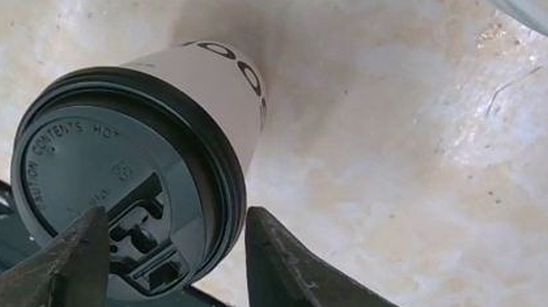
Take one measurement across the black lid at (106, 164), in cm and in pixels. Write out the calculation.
Real size ~ 8.6 cm
Edges: (31, 107), (224, 253)
Size in the image = sqrt((224 - 31)**2 + (253 - 107)**2) = 242 px
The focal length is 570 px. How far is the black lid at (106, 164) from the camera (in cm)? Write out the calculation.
Depth = focal length * real size / size in the image = 570 * 8.6 / 242 = 20.3 cm
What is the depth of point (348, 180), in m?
0.30
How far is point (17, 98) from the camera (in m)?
0.35
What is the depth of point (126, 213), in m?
0.20
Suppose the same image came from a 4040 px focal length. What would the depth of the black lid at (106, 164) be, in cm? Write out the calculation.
Depth = focal length * real size / size in the image = 4040 * 8.6 / 242 = 143.6 cm
